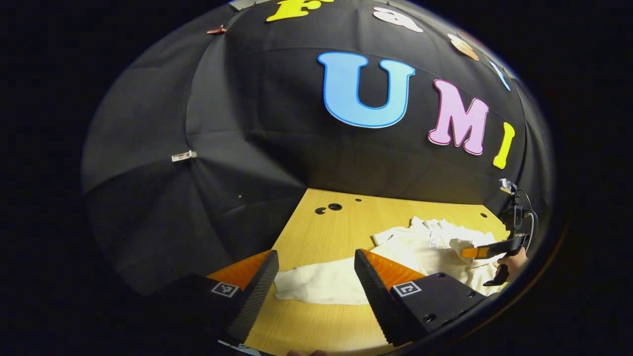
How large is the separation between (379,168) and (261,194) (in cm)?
50.7

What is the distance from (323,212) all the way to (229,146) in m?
0.46

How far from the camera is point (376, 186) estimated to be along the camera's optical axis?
645mm

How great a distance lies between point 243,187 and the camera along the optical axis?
1.993 feet

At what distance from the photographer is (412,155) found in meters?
0.52

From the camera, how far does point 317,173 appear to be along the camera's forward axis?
655 mm

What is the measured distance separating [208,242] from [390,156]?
81.1 centimetres

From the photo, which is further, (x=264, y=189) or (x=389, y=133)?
(x=264, y=189)

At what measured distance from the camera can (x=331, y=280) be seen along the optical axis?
28.5 cm

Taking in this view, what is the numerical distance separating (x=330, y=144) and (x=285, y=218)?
0.42 metres

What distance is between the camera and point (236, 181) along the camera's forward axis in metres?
0.58

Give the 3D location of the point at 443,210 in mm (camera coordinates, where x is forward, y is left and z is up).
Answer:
(559, -604, -158)

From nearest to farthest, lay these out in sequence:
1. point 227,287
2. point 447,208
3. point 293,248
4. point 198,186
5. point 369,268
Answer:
point 227,287, point 369,268, point 293,248, point 198,186, point 447,208

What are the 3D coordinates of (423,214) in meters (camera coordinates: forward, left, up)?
(0.547, -0.454, -0.158)

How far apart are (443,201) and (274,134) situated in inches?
34.36

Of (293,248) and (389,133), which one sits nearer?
(293,248)

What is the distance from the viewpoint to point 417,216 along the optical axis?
53.2 cm

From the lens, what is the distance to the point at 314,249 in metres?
0.39

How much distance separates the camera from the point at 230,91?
0.45 m

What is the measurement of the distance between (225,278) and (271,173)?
595 mm

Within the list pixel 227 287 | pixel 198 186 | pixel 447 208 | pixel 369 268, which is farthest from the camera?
pixel 447 208

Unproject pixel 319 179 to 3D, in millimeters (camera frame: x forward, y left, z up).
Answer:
(674, -17, 11)
